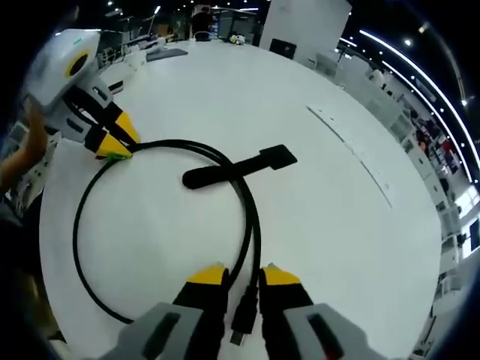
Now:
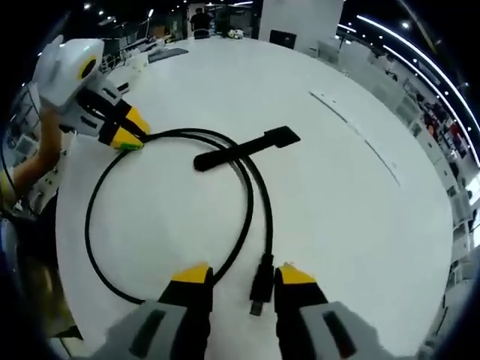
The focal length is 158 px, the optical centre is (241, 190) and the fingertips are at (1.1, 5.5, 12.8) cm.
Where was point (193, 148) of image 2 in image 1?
[184, 161]
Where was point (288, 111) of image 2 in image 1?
[284, 127]
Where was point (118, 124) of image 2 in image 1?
[106, 130]
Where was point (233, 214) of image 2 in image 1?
[224, 239]
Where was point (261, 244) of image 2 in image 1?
[248, 271]
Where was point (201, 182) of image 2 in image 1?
[191, 202]
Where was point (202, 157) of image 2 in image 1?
[191, 173]
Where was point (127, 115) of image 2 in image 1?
[116, 121]
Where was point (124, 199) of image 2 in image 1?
[110, 214]
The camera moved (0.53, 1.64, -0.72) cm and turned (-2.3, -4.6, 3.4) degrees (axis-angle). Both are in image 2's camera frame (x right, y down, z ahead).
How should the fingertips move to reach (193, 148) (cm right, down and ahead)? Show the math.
Same point in image 1: (184, 161)
Lens distortion: too large to triangulate
Depth ≈ 18.1 cm
Right of the camera ≈ -5.8 cm
Down from the camera ≈ -5.1 cm
Offset = (right, down, depth) − fingertips = (-5.8, -5.1, 18.1) − (1.1, 5.5, 12.8) = (-6.9, -10.6, 5.3) cm
If I closed now, would that point be between the fingertips? no
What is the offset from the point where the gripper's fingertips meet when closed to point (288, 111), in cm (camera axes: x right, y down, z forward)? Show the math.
Same point in image 1: (284, 127)
Lens distortion: too large to triangulate
Depth ≈ 23.8 cm
Right of the camera ≈ 8.0 cm
Down from the camera ≈ -13.5 cm
Offset = (right, down, depth) − fingertips = (8.0, -13.5, 23.8) − (1.1, 5.5, 12.8) = (6.9, -19.0, 11.0) cm
If I closed now, would that point be between the fingertips? no
